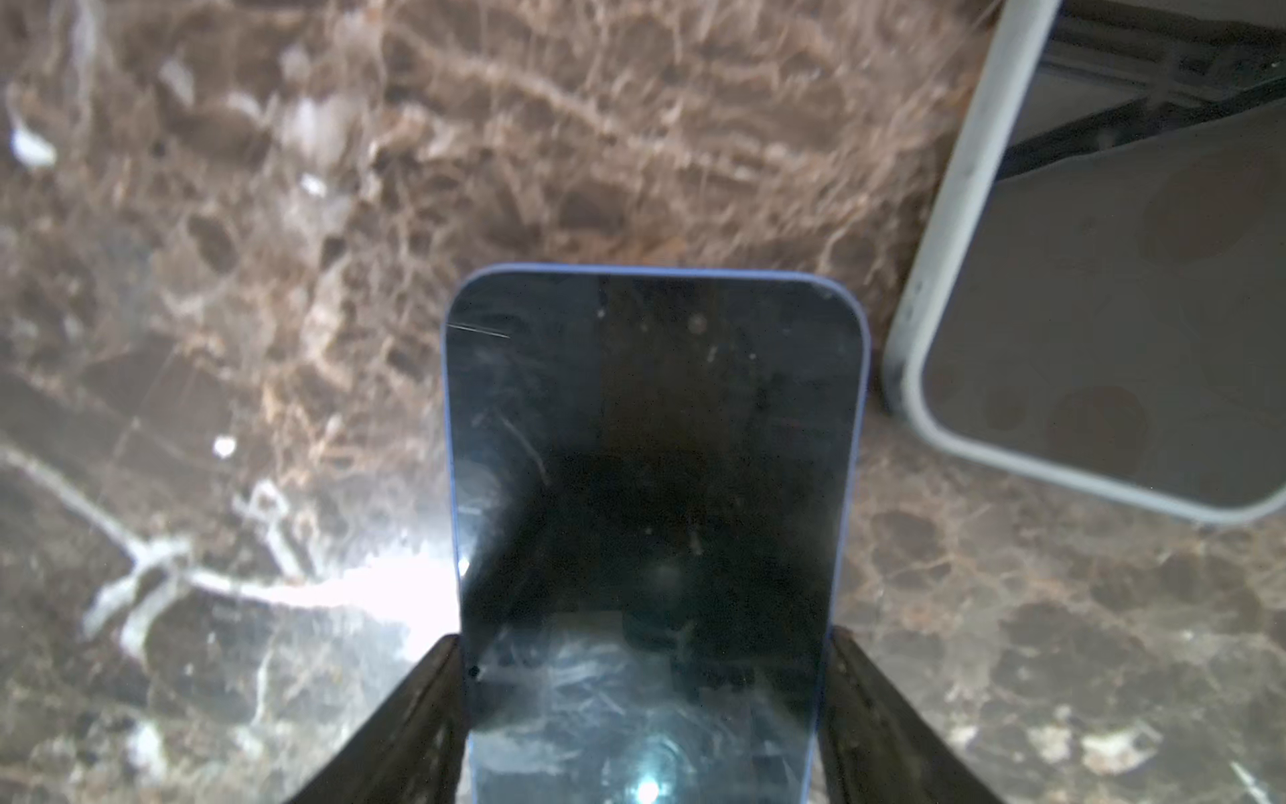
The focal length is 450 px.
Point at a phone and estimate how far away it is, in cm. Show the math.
Location: (654, 400)
Edge pixels: (455, 534), (841, 534)
Size in pixels = 841 - 455 = 386 px
True size ≈ 7.0 cm
Depth = focal length · true size / size in pixels = 450 · 7.0 / 386 = 8.2 cm
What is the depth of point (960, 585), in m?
0.093
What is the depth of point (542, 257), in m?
0.081
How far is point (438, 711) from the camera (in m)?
0.078
